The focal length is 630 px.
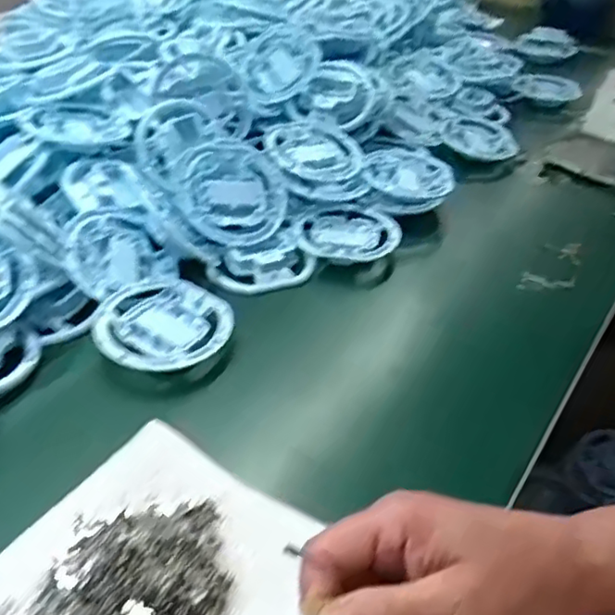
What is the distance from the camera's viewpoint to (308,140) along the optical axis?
2.332 ft

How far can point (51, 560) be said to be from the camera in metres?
0.362

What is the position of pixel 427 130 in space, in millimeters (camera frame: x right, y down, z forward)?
(156, -230, 819)

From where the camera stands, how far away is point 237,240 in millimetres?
610

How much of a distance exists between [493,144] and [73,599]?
695 millimetres

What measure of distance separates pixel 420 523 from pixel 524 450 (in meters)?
0.629

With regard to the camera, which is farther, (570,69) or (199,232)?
(570,69)

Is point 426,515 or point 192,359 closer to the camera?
point 426,515

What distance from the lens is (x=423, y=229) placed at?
0.678 meters

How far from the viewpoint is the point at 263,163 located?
0.648m

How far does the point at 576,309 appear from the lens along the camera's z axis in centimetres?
73.4

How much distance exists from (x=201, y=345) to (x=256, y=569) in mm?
207

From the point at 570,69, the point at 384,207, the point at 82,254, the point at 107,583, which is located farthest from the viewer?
the point at 570,69

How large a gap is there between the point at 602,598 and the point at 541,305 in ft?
1.648

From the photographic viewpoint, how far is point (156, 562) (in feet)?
1.140

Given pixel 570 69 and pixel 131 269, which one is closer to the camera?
pixel 131 269

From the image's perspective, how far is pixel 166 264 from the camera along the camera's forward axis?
0.598 metres

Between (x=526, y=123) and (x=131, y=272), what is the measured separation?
0.583 metres

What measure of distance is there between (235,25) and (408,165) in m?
0.335

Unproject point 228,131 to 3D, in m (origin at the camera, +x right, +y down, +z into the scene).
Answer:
(-0.087, -0.193, 0.694)

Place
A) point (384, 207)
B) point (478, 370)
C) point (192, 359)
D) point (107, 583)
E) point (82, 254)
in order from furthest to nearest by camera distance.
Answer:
point (478, 370) → point (384, 207) → point (82, 254) → point (192, 359) → point (107, 583)

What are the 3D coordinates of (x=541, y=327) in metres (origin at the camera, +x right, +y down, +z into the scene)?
(0.281, 0.024, 0.758)

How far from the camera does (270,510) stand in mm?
395
